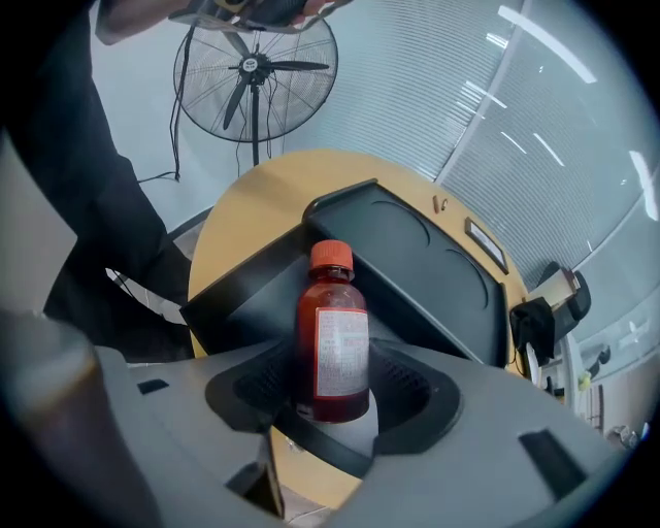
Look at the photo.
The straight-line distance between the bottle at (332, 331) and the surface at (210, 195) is 125.8 cm.
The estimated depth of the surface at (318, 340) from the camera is 7.1 cm.
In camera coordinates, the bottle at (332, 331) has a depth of 7.3 cm.
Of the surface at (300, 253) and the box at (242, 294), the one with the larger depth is the surface at (300, 253).
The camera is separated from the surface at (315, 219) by 13.7 cm.
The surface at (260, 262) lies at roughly 12.3 cm from the camera.
